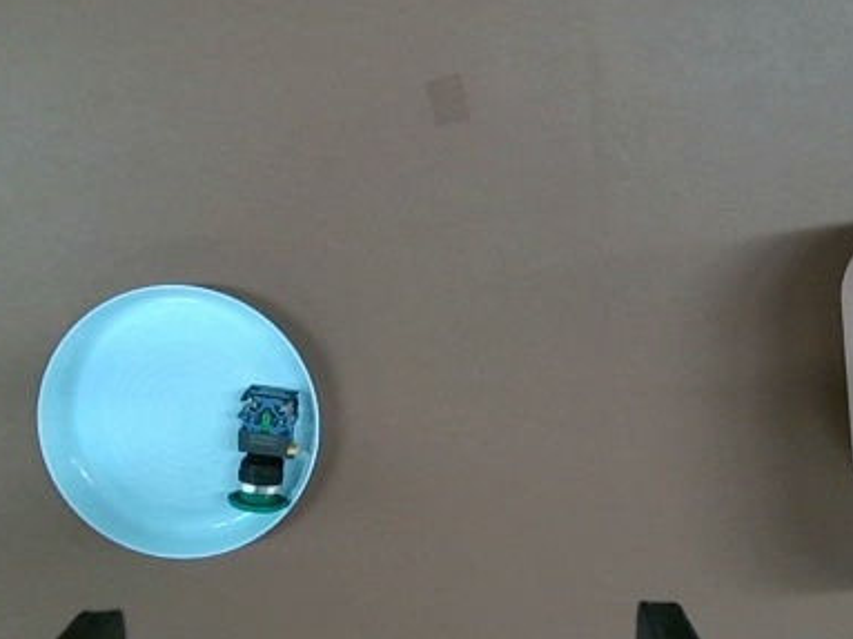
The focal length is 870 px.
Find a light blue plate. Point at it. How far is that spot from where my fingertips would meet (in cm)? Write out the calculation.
Where the fingertips would meet: at (387, 621), depth ≈ 16.4 cm
Light blue plate: at (150, 375), depth ≈ 57.8 cm
Forward = object depth - fingertip depth = 57.8 - 16.4 = 41.4 cm
Right of the fingertips ≈ -18.5 cm
Down from the fingertips ≈ -0.8 cm
Total distance = sqrt(forward^2 + right^2 + down^2) = sqrt(41.4^2 + (-18.5)^2 + (-0.8)^2) = 45.4 cm
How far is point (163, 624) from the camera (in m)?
0.602
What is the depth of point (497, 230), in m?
0.571
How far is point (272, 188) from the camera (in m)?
0.566
